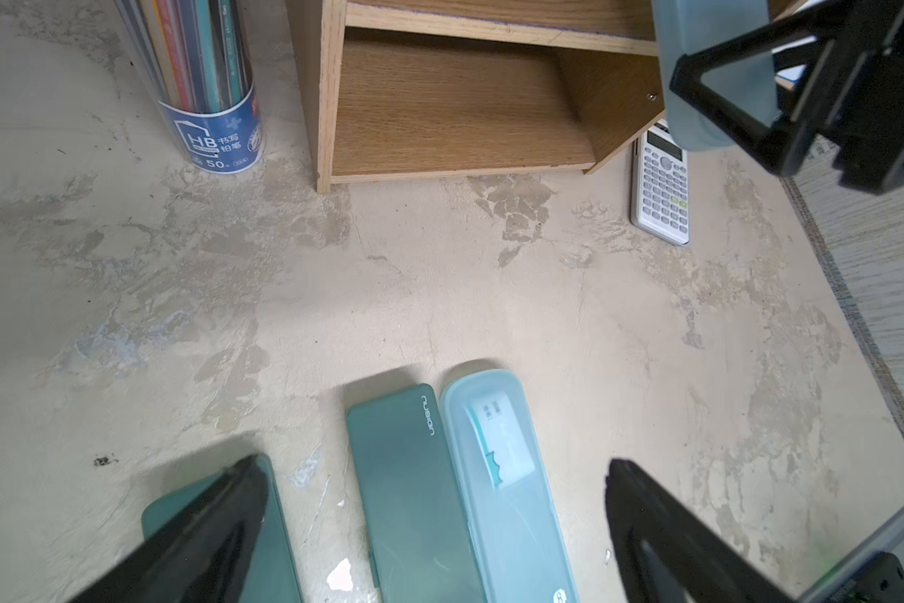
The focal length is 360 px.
The approach-axis offset between the TCP and the white calculator is 35.3 centimeters.
The axial distance from the jaws to the blue lid located at (485, 413) is 14.9 centimeters.
